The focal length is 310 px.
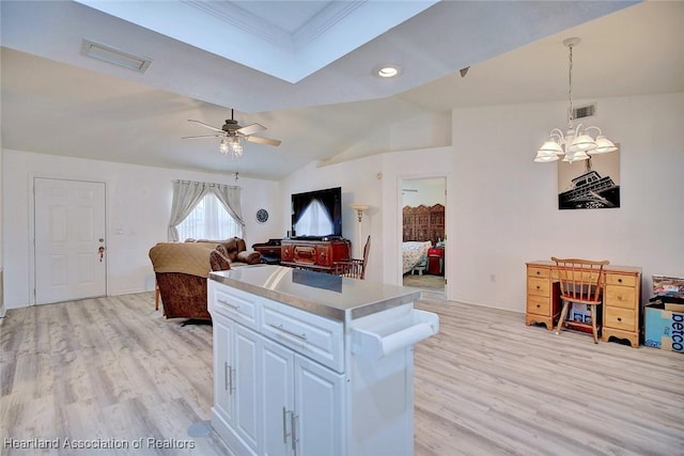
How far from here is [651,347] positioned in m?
3.22

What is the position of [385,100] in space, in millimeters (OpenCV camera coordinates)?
(694, -2038, 5008)

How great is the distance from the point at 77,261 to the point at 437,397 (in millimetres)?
6073

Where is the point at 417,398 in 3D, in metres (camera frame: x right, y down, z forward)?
(0.55, 1.25, 2.29)

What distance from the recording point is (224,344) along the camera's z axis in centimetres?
189

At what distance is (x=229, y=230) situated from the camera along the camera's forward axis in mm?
7168

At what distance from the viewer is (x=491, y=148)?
15.6ft

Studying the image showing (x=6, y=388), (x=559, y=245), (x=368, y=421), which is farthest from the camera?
(x=559, y=245)

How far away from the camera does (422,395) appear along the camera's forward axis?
7.65ft

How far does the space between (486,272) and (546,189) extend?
1.45 meters

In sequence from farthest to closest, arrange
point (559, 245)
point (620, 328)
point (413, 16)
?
point (559, 245) > point (620, 328) > point (413, 16)

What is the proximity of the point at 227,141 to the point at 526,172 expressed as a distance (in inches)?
164

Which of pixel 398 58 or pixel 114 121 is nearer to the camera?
pixel 398 58

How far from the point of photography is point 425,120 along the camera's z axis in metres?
5.64

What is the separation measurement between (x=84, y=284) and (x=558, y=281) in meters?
7.25

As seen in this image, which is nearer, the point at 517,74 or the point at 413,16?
the point at 413,16

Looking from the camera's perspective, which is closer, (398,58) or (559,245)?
(398,58)

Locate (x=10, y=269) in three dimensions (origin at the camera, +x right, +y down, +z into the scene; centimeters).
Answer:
(-508, 64, 478)

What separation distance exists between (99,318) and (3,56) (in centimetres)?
318

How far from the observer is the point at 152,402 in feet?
7.53

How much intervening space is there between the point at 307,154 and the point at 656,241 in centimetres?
562

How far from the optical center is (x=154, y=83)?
87.4 inches

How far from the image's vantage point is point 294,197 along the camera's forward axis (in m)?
7.11
